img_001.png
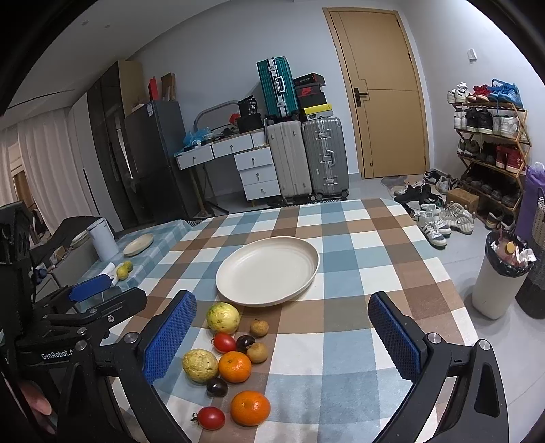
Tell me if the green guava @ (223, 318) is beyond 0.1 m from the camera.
yes

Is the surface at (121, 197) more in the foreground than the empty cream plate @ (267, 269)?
no

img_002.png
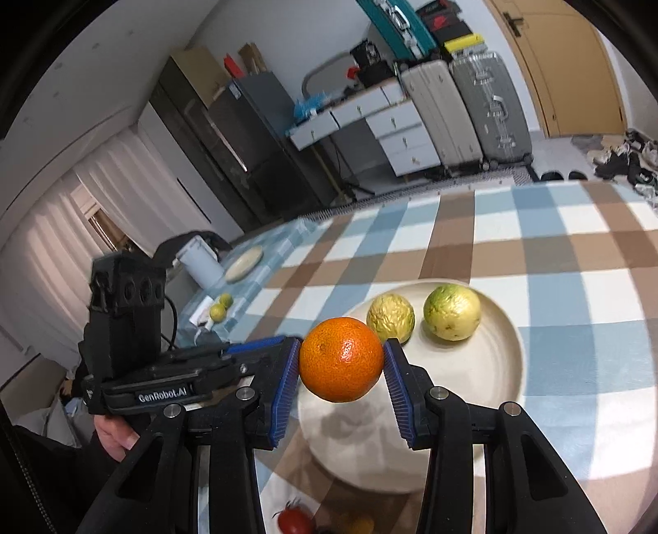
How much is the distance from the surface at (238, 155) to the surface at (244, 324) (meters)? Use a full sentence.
Going straight from the surface at (238, 155) to the surface at (244, 324) covers 2.17 m.

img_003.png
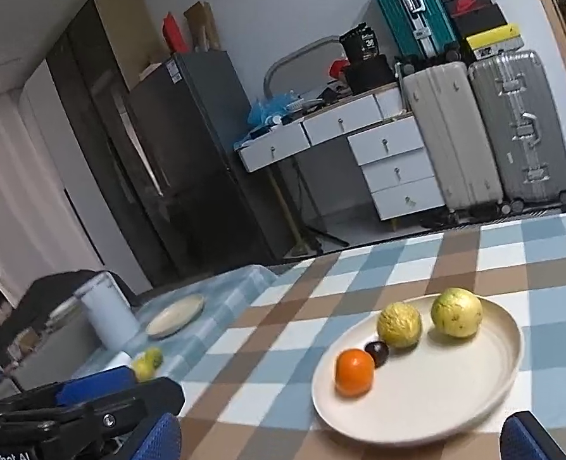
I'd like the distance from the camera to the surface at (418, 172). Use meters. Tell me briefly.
The depth at the surface at (418, 172) is 1.79 m.

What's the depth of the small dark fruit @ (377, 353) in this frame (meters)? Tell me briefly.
The small dark fruit @ (377, 353) sits 0.35 m from the camera.

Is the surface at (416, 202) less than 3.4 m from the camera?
yes

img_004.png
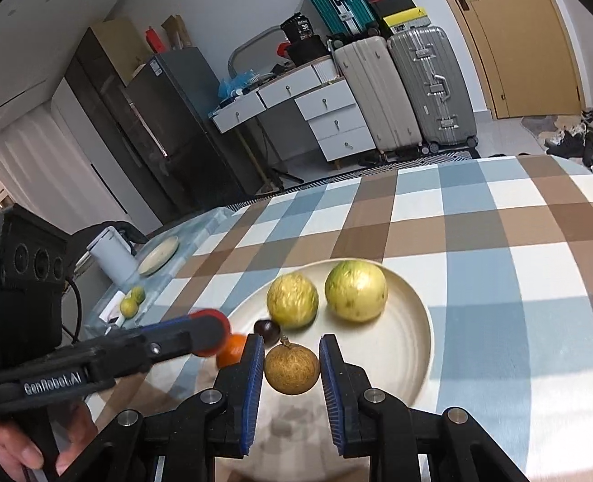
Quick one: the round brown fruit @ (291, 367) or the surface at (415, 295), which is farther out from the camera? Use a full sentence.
Of the surface at (415, 295) and the round brown fruit @ (291, 367), the one sitting further away is the surface at (415, 295).

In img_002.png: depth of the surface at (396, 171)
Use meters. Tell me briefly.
The surface at (396, 171) is at a depth of 1.62 m.

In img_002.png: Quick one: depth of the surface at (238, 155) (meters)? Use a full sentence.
The camera is separated from the surface at (238, 155) by 2.00 m.

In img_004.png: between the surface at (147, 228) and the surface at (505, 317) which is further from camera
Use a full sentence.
Measured from the camera, the farther of the surface at (147, 228) and the surface at (505, 317) is the surface at (147, 228).

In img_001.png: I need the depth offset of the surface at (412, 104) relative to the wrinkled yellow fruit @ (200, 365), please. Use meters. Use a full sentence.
Taking the wrinkled yellow fruit @ (200, 365) as the reference, the surface at (412, 104) is farther away by 1.48 m.

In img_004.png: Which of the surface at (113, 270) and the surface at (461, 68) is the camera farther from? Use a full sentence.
When the surface at (113, 270) and the surface at (461, 68) are compared by camera distance, the farther is the surface at (461, 68).

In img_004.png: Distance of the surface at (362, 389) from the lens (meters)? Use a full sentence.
The picture puts the surface at (362, 389) at a depth of 0.07 m.

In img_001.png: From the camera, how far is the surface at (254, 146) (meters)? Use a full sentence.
Seen from the camera, the surface at (254, 146) lies at a depth of 1.77 m.

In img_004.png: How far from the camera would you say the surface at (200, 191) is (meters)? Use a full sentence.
The distance between the lens and the surface at (200, 191) is 2.31 m.

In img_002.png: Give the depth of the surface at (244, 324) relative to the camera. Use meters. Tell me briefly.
The surface at (244, 324) is at a depth of 0.44 m.

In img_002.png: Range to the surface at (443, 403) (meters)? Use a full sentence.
The distance from the camera to the surface at (443, 403) is 0.07 m.

